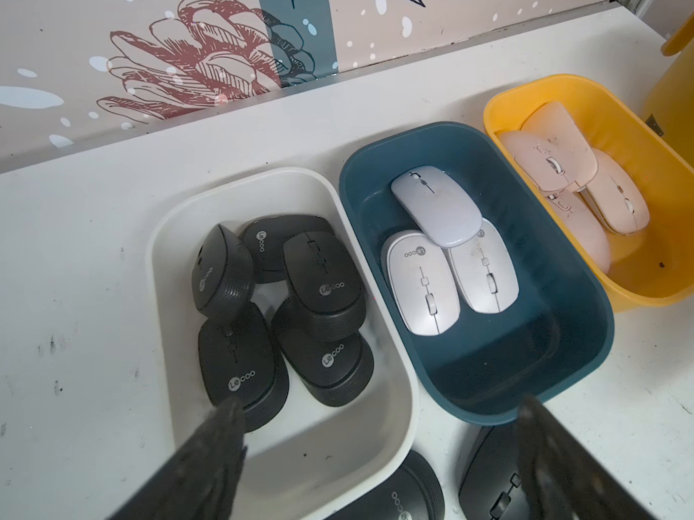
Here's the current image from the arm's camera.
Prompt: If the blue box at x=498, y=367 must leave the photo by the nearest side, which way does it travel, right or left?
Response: right

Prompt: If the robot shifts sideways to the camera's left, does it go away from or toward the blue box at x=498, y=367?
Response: away from

